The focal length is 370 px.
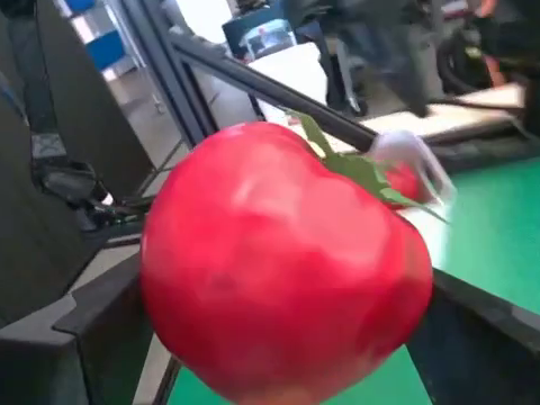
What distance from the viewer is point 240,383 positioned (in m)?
0.078

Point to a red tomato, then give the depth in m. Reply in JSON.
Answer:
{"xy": [281, 264], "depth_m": 0.070}

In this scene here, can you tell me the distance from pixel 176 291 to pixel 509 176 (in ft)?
1.309

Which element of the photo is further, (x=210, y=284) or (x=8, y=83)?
(x=8, y=83)

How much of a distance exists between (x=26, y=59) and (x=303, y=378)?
21.19 inches

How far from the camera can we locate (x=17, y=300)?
180.5 centimetres

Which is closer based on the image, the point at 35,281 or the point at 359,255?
the point at 359,255

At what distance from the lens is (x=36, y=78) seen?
18.12 inches

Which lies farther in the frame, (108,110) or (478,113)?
(108,110)

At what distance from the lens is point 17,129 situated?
194.9 centimetres

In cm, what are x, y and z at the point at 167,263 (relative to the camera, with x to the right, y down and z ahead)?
(-2.2, 1.3, 7.6)

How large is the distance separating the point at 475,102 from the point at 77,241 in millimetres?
2264

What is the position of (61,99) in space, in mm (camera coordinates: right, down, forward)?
(-1353, -667, 2285)

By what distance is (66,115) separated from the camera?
2.307 meters

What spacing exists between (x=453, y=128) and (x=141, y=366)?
45.8 centimetres

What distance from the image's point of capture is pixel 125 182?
2.706 m

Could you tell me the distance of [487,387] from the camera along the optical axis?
0.071m

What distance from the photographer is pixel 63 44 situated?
2.418 m
